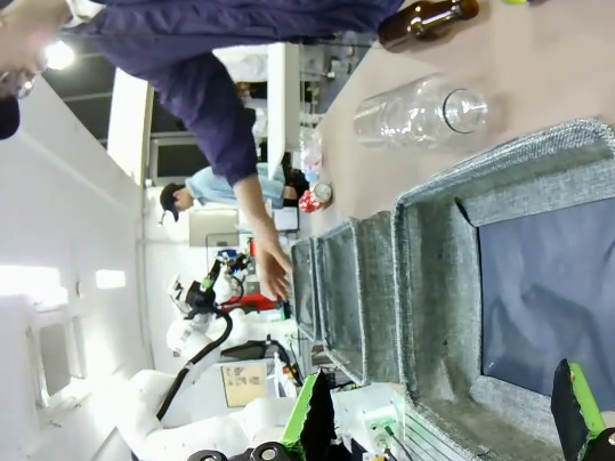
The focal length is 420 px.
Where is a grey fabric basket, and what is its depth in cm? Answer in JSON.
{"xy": [366, 250], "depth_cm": 50.2}
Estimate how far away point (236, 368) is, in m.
3.045
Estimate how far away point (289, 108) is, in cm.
190.5
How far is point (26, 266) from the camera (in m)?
2.240
